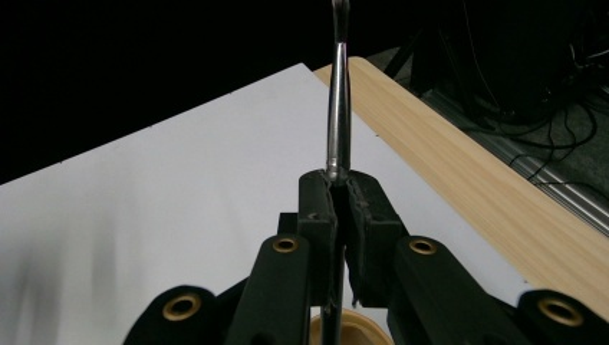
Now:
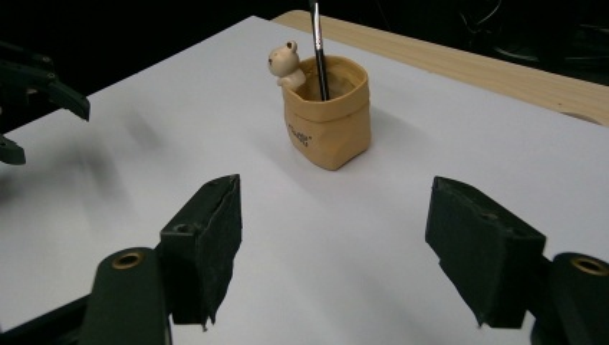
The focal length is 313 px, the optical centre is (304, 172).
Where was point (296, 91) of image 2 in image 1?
out of view
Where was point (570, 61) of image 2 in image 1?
out of view
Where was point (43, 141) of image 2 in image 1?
[23, 214]
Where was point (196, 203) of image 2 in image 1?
on the gripper
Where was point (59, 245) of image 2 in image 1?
out of view
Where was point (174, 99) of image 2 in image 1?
[174, 195]
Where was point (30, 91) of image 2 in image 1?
out of view
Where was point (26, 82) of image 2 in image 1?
out of view
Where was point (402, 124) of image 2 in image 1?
out of view
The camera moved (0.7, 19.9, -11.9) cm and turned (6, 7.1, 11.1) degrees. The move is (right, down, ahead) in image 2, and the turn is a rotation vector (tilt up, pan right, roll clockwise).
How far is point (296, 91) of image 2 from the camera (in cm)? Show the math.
Same point in image 1: out of view, so can't triangulate
Estimated depth ≈ 27.2 cm
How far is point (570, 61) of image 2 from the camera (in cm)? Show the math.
Same point in image 1: out of view, so can't triangulate
Estimated depth ≈ 131.9 cm
